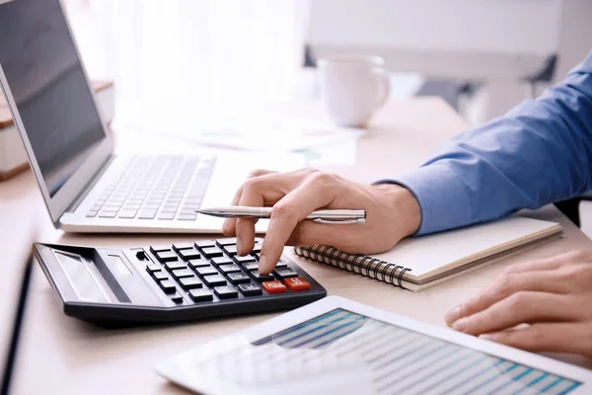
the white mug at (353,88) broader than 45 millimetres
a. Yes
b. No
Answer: a. Yes
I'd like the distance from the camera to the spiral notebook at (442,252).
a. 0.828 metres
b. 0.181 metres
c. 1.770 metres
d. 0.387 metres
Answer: a. 0.828 metres
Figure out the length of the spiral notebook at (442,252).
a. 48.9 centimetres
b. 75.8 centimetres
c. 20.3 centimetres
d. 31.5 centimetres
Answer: c. 20.3 centimetres
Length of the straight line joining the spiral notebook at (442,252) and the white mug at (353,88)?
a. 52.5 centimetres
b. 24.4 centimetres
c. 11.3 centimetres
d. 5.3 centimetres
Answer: a. 52.5 centimetres
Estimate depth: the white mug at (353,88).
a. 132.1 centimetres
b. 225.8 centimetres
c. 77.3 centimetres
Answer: a. 132.1 centimetres
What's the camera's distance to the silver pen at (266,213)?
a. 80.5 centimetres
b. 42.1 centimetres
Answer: a. 80.5 centimetres
